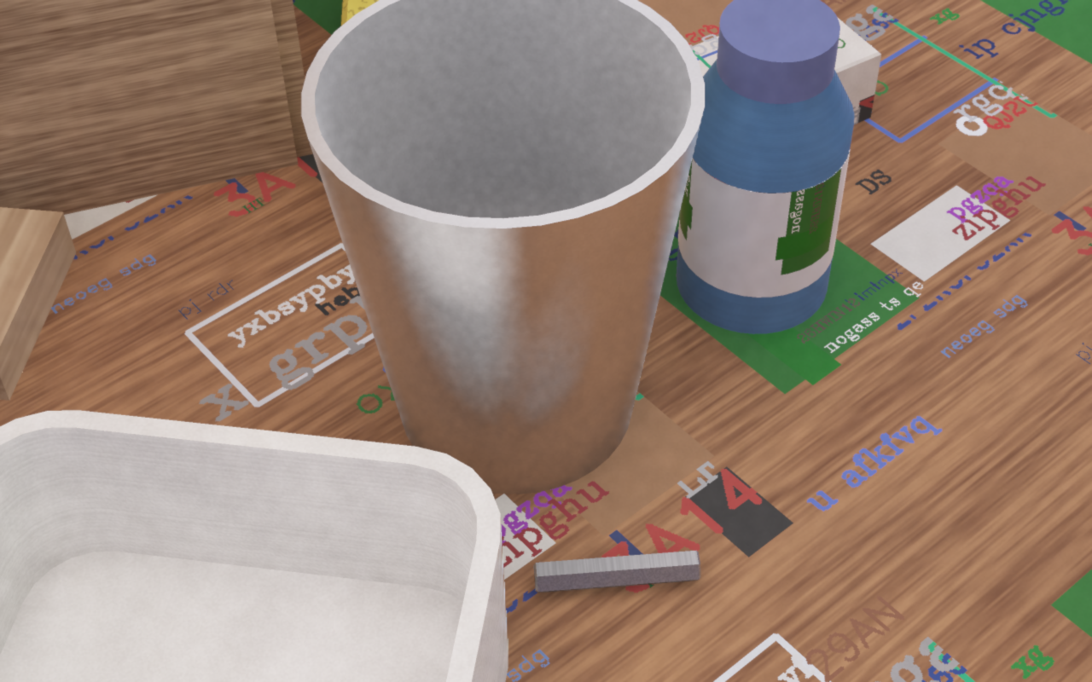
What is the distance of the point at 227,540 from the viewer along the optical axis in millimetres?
401

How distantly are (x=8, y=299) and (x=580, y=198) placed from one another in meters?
0.16

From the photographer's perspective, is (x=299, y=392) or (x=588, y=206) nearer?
(x=588, y=206)

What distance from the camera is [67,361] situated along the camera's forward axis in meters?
0.46

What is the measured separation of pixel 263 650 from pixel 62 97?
0.585 feet

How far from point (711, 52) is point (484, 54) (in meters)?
0.12

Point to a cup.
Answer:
(508, 137)

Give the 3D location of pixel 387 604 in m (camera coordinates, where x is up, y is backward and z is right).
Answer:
(-0.064, -0.400, -0.039)

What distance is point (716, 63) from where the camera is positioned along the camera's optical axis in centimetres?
42.3

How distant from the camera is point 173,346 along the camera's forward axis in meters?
0.46

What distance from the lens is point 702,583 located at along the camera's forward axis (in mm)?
406

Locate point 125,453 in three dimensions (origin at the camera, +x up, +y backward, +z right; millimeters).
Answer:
(-26, -380, -97)

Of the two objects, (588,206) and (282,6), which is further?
(282,6)

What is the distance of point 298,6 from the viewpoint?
56.9 centimetres

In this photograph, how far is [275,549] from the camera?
400 millimetres

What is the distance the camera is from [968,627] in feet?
1.30

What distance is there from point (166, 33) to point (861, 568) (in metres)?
0.24

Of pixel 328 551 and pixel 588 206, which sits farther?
pixel 328 551
